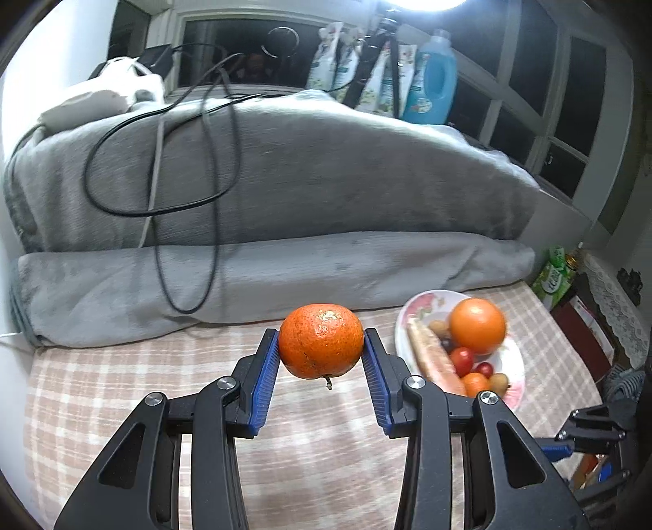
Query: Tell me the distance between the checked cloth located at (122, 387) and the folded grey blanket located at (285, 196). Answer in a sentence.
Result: From the checked cloth located at (122, 387) to the folded grey blanket located at (285, 196) it is 24.5 cm.
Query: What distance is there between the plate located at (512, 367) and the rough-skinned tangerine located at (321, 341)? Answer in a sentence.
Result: The distance separating the plate located at (512, 367) and the rough-skinned tangerine located at (321, 341) is roughly 27.2 cm.
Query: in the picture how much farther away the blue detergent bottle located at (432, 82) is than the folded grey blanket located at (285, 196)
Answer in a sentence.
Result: Subtracting the depth of the folded grey blanket located at (285, 196) from that of the blue detergent bottle located at (432, 82) gives 22.5 cm.
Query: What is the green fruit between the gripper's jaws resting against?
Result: The fruit between the jaws is orange, not green, and it is resting against the blue pads of the gripper.
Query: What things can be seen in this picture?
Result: An orange fruit between gripper jaws, a plate of assorted fruit and other items, a checked cloth, grey fabric, a black cable, a blue bottle and some packets by a window.
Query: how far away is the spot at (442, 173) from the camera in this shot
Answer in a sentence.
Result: The spot at (442, 173) appears at a camera distance of 26.0 cm.
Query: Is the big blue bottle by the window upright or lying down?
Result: Upright
